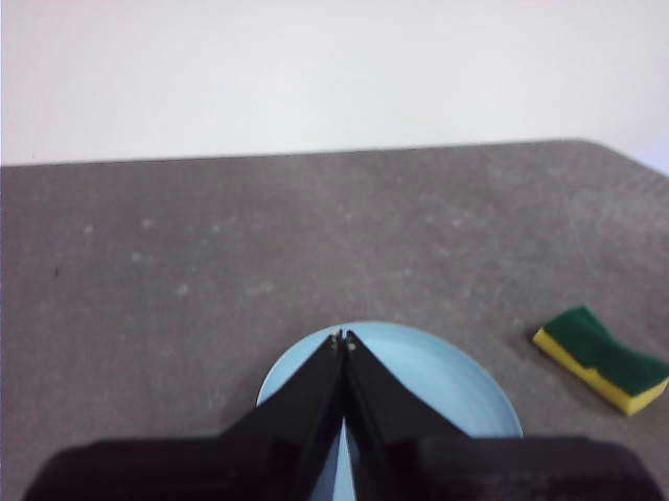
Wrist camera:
Could you check which is nearer to the camera, the spot at pixel x=364, y=123 or the spot at pixel x=500, y=234? Reply in plain English.
The spot at pixel x=500, y=234 is the nearer one.
Camera-to-spot at pixel x=527, y=321 range? Reply in plain English.
51.6 centimeters, roughly.
Which is closer: the spot at pixel x=372, y=102, the spot at pixel x=55, y=79? Reply in plain English.
Closer: the spot at pixel x=55, y=79
Is the spot at pixel x=384, y=327 located more distant from the camera compared to the spot at pixel x=327, y=197?
Nope.
